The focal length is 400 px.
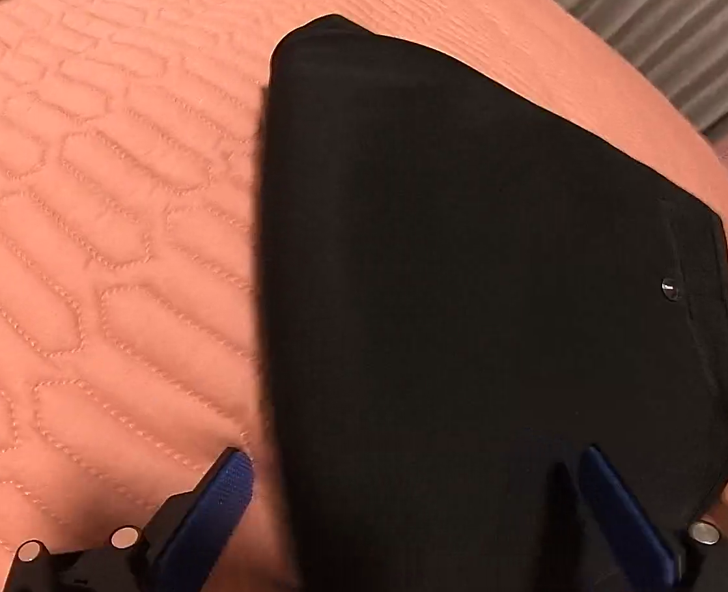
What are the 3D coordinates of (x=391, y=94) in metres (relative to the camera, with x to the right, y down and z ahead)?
(0.009, -0.091, 0.165)

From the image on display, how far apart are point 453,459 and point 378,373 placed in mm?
35

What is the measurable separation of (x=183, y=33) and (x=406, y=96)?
11.4 centimetres

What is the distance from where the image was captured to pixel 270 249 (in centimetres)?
12.2

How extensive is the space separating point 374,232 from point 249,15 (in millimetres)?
152

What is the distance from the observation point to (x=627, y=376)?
156 millimetres

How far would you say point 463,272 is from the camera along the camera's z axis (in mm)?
142

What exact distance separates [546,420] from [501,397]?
2.2 centimetres

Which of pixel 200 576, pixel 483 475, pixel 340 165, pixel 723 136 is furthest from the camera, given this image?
pixel 723 136

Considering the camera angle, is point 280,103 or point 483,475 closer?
point 483,475

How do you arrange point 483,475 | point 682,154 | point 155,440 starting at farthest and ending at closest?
point 682,154 → point 483,475 → point 155,440

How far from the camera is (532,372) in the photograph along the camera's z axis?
137mm

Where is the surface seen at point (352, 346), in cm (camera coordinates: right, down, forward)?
(-0.3, 1.5, 11.7)

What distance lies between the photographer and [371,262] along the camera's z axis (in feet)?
0.424

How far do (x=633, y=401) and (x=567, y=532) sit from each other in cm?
7.8

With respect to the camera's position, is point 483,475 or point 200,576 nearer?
point 200,576

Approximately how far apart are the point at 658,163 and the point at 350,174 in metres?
0.417

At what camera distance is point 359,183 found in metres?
0.140

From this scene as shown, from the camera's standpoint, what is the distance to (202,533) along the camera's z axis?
0.067 meters

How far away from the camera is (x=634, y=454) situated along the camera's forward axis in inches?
5.40

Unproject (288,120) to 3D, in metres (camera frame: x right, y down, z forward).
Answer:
(-0.030, -0.067, 0.141)

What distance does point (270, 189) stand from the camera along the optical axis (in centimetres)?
13.1

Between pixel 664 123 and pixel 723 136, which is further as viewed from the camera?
pixel 723 136
